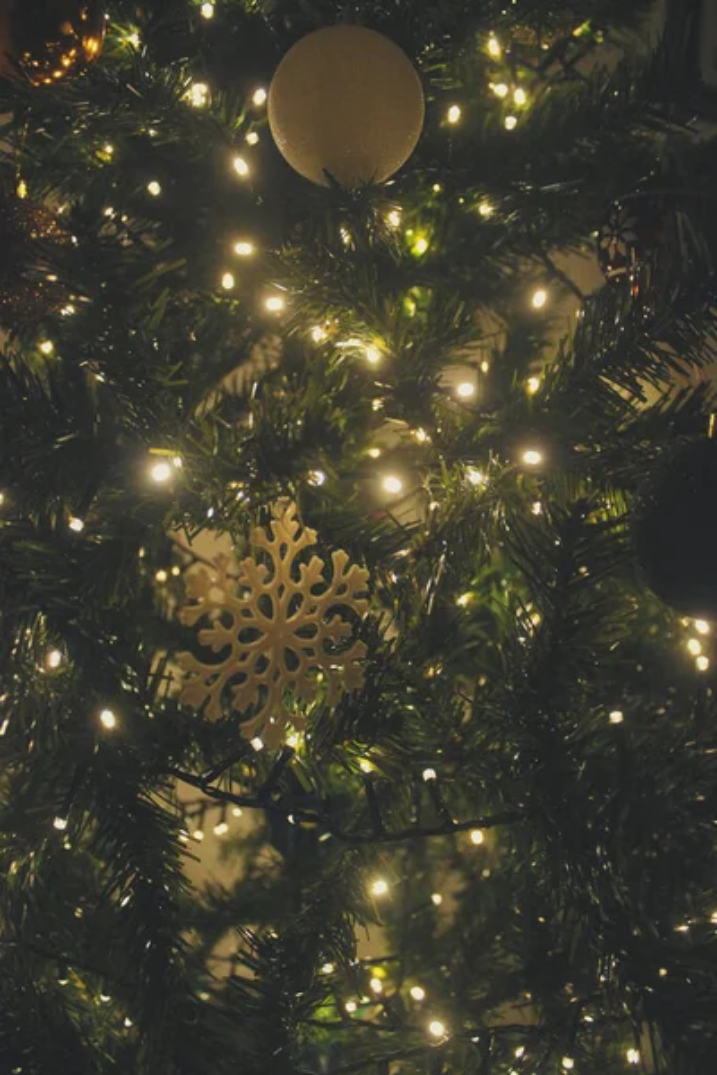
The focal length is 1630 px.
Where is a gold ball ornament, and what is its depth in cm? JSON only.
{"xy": [346, 106], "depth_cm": 75.3}
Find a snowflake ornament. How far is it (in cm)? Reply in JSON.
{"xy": [275, 629], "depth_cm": 70.7}
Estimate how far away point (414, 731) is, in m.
0.76
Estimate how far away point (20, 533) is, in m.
0.73
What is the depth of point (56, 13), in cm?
74.8
